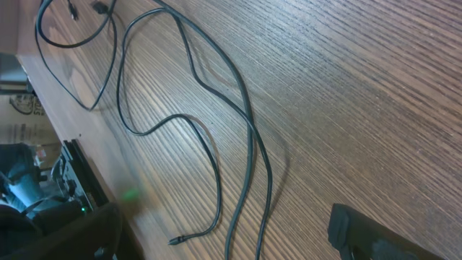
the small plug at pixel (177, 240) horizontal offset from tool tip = Left: 60 mm.
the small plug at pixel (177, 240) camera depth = 267 mm.
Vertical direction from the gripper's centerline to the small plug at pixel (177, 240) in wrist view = Down.
